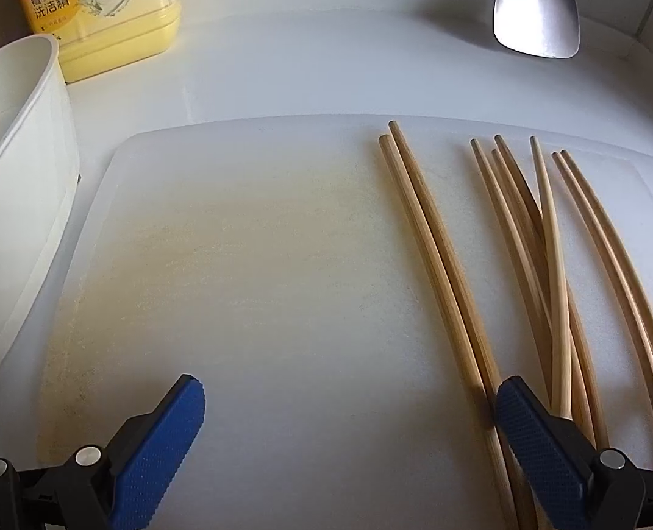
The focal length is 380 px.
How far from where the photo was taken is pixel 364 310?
13.6 centimetres

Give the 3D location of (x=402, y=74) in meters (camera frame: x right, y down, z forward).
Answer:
(0.052, -0.136, 0.239)

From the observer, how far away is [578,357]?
0.121 m

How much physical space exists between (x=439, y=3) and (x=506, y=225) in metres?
0.292

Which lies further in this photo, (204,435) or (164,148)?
(164,148)

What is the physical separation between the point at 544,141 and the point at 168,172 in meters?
0.214

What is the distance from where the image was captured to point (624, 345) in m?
0.124

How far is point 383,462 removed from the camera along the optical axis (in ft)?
0.354

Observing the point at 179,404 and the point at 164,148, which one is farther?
the point at 164,148

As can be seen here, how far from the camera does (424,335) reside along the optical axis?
5.12 inches

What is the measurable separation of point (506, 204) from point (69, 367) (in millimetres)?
206

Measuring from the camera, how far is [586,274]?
0.468 feet

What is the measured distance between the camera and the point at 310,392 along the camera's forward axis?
4.75 inches

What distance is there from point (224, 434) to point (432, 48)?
0.308 m

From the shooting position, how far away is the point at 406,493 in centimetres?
10.2

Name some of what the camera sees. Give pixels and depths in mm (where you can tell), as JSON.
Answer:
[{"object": "white cutting board", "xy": [260, 264], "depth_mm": 146}, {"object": "white holder", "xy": [16, 234]}]

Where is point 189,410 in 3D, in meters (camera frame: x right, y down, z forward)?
(-0.041, 0.042, 0.099)

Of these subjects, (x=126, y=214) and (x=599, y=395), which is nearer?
(x=599, y=395)
